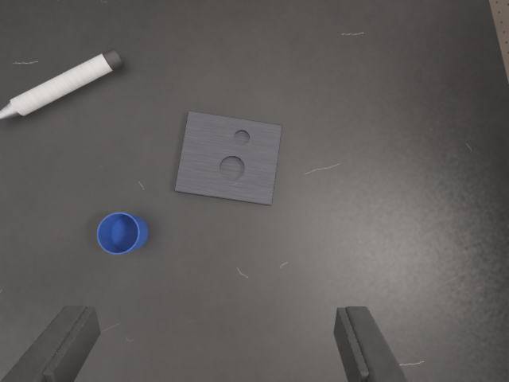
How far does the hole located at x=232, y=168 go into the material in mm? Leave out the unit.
6
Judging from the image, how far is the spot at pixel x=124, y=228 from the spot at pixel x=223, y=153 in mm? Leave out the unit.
110
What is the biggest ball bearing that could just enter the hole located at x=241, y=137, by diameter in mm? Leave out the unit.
15
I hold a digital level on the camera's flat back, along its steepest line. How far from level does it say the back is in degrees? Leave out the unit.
8
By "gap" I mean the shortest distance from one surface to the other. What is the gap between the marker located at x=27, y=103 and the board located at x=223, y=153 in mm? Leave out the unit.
75
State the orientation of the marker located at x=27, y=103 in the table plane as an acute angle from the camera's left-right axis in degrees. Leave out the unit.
31
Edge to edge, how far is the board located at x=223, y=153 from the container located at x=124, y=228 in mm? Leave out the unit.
38
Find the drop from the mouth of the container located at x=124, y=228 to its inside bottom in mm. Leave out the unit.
25
